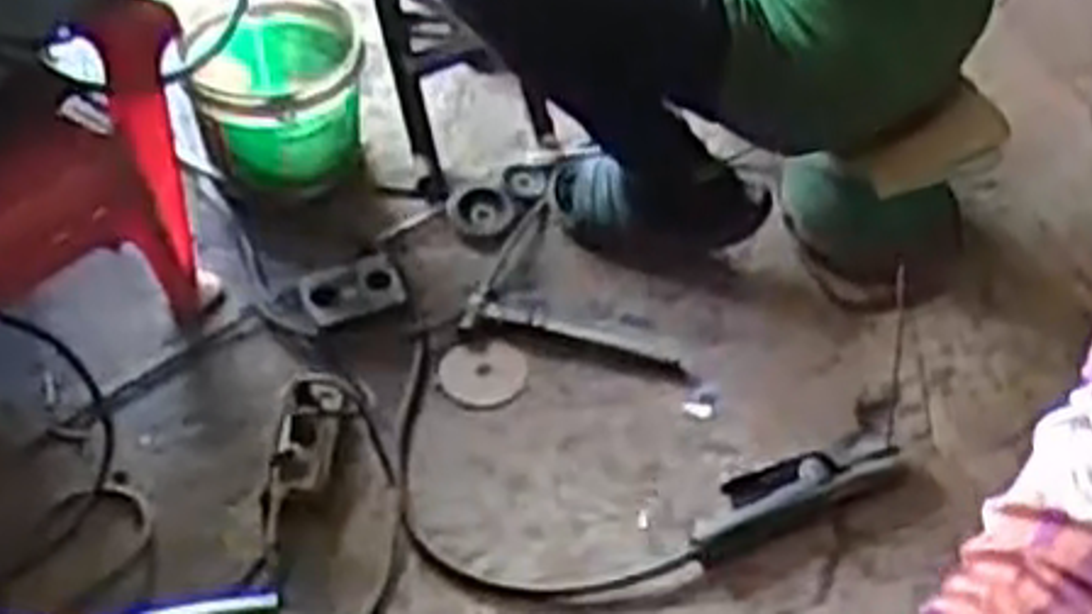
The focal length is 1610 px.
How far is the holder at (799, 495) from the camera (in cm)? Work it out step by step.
Edge pixels: (690, 542), (900, 448)
Real size ≈ 22.8 cm
Apparent size = √((900 − 690)² + (542 − 448)²) = 230 px
Distance from the camera = focal length × real size / apparent size = 1610 × 22.8 / 230 = 159.6 cm
